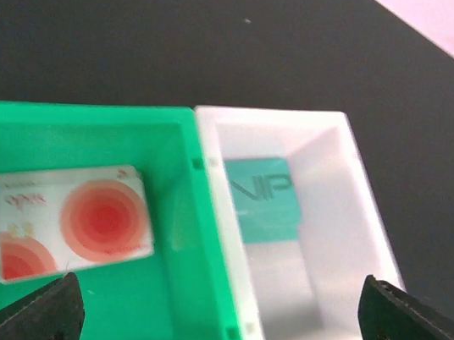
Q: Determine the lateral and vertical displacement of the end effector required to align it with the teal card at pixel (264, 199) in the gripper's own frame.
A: 3.3 centimetres to the right, 5.6 centimetres down
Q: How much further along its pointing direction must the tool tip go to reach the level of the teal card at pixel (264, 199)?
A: Approximately 16.3 centimetres
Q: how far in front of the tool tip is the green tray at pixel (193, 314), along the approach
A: Approximately 6.6 centimetres
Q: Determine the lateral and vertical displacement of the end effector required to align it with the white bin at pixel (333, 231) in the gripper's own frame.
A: 8.4 centimetres to the right, 7.2 centimetres down
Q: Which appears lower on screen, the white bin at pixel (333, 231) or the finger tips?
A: The finger tips
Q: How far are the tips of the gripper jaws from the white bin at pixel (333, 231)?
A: Approximately 17.9 centimetres
